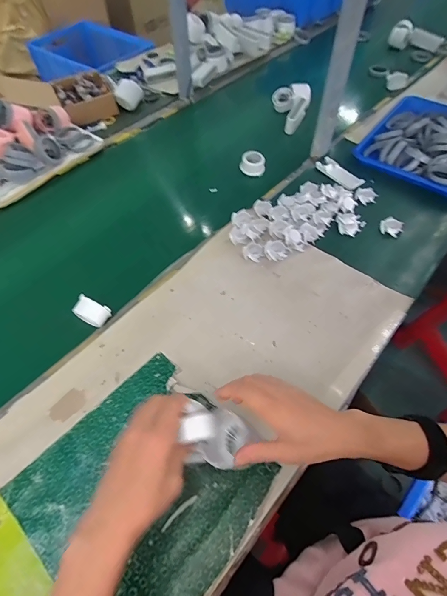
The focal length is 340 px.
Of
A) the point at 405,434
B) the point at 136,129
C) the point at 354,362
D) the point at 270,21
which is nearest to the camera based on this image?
the point at 405,434

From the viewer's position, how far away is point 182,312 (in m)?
0.544

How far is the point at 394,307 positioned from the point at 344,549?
339 millimetres

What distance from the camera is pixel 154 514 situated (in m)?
0.281

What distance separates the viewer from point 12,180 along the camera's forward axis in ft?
2.362

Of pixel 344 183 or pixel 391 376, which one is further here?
pixel 391 376

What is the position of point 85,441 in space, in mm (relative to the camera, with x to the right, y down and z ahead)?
(-177, 184, 437)

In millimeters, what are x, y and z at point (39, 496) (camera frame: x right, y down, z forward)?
(-217, 234, 402)

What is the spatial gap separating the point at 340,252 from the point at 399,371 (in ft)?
2.618

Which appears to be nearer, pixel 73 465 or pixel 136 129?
pixel 73 465

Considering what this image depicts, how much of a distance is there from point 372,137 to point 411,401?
33.29 inches

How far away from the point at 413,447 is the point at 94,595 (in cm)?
30.2

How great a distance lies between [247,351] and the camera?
1.663 ft

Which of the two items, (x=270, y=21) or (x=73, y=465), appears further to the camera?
(x=270, y=21)

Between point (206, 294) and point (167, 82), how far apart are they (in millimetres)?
780

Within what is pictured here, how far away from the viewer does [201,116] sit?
100.6 cm

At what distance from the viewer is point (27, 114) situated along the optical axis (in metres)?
0.784

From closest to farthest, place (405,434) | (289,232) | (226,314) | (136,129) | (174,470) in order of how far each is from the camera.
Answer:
(174,470) < (405,434) < (226,314) < (289,232) < (136,129)

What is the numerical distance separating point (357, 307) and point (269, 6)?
124.2 cm

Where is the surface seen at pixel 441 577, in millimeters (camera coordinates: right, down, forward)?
(135, 174, 212)

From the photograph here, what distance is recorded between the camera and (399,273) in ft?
1.932

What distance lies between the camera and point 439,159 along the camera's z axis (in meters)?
0.682

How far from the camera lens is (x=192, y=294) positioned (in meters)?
0.564
